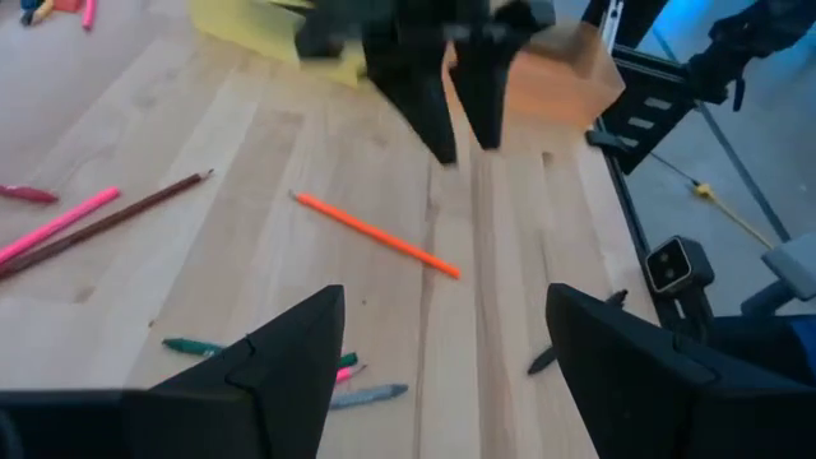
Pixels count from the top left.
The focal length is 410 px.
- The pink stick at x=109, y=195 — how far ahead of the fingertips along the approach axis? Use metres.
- 0.22 m
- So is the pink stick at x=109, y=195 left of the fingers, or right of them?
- left
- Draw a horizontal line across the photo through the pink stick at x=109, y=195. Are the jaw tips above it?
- no
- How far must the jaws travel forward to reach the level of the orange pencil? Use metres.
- 0.26 m
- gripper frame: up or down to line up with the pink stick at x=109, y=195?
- down
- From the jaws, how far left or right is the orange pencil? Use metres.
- left 0.10 m
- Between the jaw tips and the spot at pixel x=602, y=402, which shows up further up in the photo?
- the jaw tips
